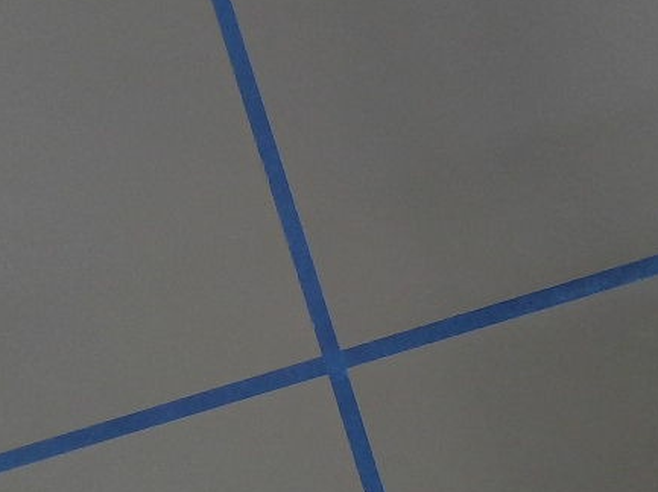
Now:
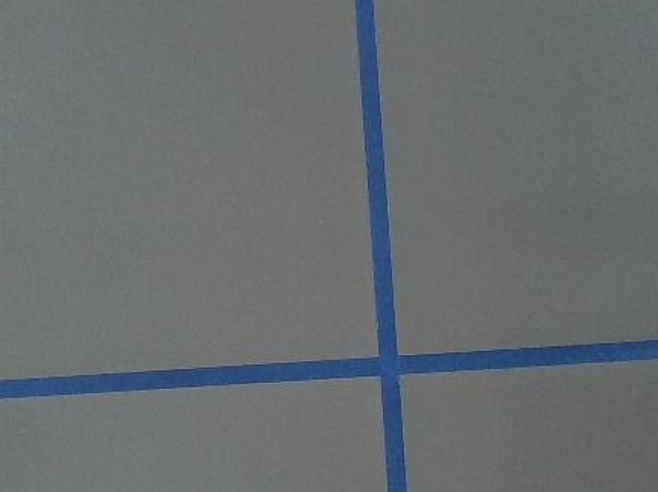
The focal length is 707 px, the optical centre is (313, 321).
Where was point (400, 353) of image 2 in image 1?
[342, 347]
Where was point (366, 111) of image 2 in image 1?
[253, 117]
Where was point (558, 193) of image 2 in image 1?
[460, 152]
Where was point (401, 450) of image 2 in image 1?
[366, 442]
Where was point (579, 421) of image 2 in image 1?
[533, 372]
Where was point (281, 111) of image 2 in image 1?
[170, 137]
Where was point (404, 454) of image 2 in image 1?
[370, 445]
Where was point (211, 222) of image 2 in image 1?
[128, 263]
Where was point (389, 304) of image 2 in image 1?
[320, 302]
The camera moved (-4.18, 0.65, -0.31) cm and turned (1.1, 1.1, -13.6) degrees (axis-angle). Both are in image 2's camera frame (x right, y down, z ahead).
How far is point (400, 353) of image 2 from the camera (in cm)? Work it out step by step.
In image 1: (342, 347)
Lens distortion: small
With the camera's turn undone = (342, 347) rotated by (-1.1, -1.1, 13.6) degrees = (320, 365)
Shift in x = 320 - 400 = -80 px
Pixels from centre = 320 - 313 = 7 px
Depth = (focal length * move right - pixels from centre * move ahead) / shift = (707 * (-4.18) - 7 * (-0.31)) / (-80) = (-2955.26 - (-2.17)) / (-80) = -2953.09 / (-80) = 36.9 cm
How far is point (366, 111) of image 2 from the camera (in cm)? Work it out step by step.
In image 1: (253, 117)
Lens distortion: small
With the camera's turn undone = (253, 117) rotated by (-1.1, -1.1, 13.6) degrees = (288, 121)
Shift in x = 288 - 366 = -78 px
Pixels from centre = 288 - 313 = -25 px
Depth = (focal length * move right - pixels from centre * move ahead) / shift = (707 * (-4.18) - (-25) * (-0.31)) / (-78) = (-2955.26 - 7.75) / (-78) = -2963.01 / (-78) = 38.0 cm
